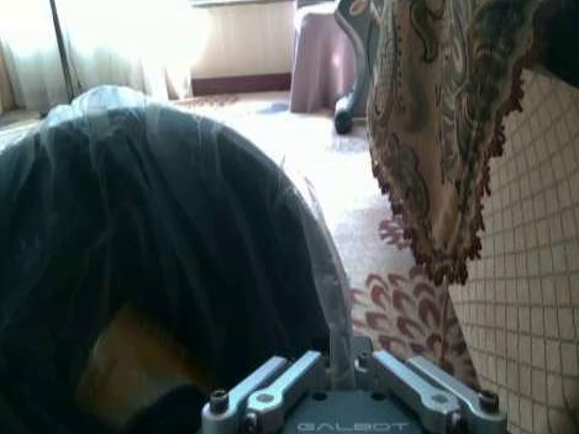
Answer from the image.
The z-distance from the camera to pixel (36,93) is 3027 mm.
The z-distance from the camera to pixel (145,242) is 228 mm.
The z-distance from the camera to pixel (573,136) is 398 mm.
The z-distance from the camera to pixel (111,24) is 2791 mm.
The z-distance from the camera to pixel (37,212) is 215 mm.
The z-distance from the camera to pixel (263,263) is 225 mm.
